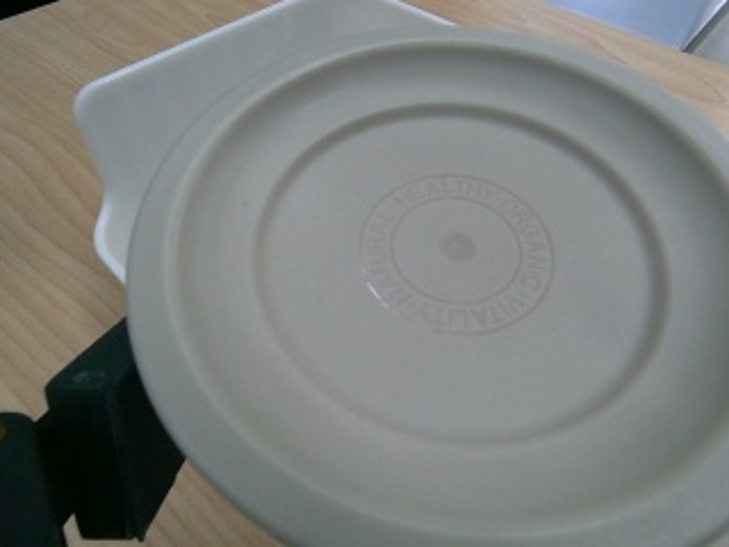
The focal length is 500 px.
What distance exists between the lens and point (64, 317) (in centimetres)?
21.7

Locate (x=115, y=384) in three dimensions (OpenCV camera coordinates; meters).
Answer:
(-0.032, 0.014, 0.065)

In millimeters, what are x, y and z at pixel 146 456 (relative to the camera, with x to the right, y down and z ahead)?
(-32, 27, 73)

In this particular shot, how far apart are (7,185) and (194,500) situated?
20.5 cm

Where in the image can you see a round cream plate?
(463, 263)

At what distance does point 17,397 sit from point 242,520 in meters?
0.103

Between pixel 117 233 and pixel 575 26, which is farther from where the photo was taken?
pixel 575 26

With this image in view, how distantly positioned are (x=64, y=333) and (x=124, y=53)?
0.233m

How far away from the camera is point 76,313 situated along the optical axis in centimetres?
21.8

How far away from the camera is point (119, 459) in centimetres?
6.7

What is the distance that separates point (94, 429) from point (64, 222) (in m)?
0.223

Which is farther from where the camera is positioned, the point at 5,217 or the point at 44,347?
the point at 5,217

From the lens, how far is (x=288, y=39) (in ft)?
0.690

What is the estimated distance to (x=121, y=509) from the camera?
0.069m

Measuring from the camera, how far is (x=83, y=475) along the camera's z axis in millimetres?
68

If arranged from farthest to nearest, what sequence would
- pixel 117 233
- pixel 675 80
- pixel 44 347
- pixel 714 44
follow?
pixel 714 44
pixel 675 80
pixel 44 347
pixel 117 233

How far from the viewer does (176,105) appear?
185mm

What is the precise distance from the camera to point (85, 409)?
6.5cm
